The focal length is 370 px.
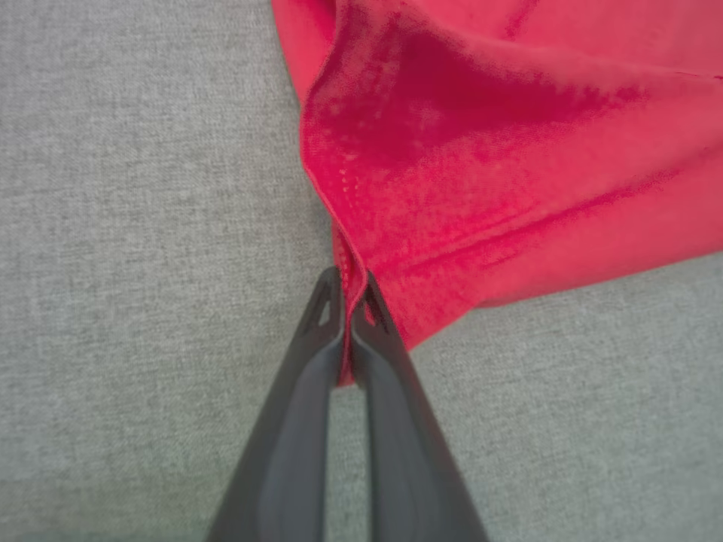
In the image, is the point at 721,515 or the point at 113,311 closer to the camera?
the point at 113,311

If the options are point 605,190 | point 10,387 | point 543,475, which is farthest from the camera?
point 605,190

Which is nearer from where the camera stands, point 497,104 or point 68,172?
point 68,172

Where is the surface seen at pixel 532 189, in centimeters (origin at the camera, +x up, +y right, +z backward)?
(3.0, 6.2, -13.6)

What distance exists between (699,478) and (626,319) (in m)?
0.062

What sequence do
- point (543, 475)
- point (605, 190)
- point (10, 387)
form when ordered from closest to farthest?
point (10, 387) → point (543, 475) → point (605, 190)

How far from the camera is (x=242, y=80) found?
0.398ft

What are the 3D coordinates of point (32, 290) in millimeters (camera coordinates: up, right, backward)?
(-6, -93, -95)

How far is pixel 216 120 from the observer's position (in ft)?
0.381

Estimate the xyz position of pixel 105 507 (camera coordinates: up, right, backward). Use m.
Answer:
(-0.063, -0.067, -0.092)

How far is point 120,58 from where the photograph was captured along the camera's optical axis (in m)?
0.115

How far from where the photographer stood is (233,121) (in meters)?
0.117

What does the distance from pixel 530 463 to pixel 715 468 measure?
0.077m

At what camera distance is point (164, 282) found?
10.3cm

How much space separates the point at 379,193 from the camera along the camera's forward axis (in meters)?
0.125

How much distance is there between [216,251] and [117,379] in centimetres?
4.5

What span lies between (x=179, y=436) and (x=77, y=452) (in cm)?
2.7

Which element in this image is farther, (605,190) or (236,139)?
(605,190)

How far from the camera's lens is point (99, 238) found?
10.2 cm

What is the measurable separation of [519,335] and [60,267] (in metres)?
0.142

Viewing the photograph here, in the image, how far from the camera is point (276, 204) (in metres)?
0.114

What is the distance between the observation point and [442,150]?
13.3cm

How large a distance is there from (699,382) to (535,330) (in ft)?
0.228
